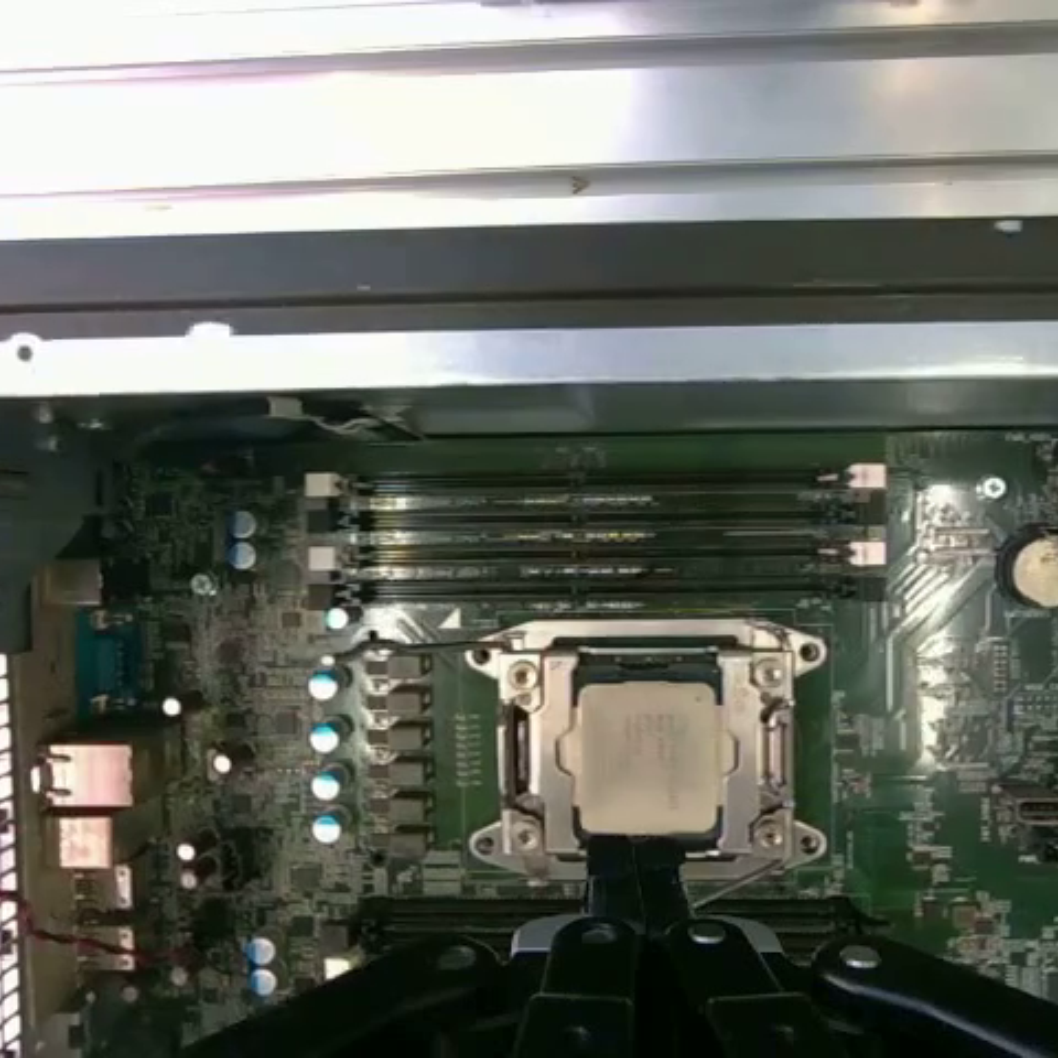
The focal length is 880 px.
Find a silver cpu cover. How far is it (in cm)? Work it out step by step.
Position in the image: (642, 728)
Opposite edges: (499, 750), (792, 750)
Size in pixels = 792 - 499 = 293 px
Actual size ≈ 8.3 cm
Distance = focal length × actual size / size in pixels = 880 × 8.3 / 293 = 24.9 cm
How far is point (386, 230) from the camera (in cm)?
10.2
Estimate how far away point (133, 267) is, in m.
0.103
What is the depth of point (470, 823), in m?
0.255
